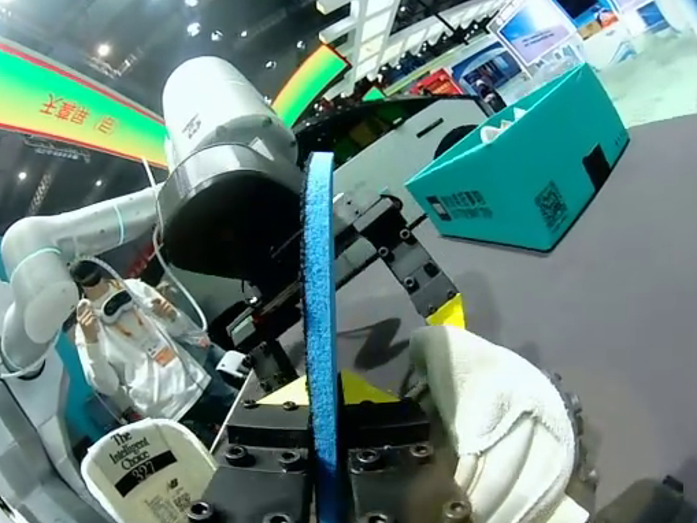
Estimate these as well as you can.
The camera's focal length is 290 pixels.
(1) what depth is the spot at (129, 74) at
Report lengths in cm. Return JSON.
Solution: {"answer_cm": 358.6}
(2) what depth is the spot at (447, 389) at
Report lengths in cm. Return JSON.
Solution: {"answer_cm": 8.9}
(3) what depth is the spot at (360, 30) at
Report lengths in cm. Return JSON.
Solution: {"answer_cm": 573.4}
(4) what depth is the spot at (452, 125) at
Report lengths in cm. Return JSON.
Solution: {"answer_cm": 250.6}
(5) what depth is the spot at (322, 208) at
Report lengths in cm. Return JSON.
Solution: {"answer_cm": 8.4}
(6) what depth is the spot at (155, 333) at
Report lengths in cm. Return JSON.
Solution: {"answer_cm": 102.4}
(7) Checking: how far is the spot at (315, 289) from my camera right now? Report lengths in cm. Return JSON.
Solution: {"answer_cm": 7.8}
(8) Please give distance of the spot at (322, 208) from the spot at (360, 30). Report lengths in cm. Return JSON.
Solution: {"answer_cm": 819.3}
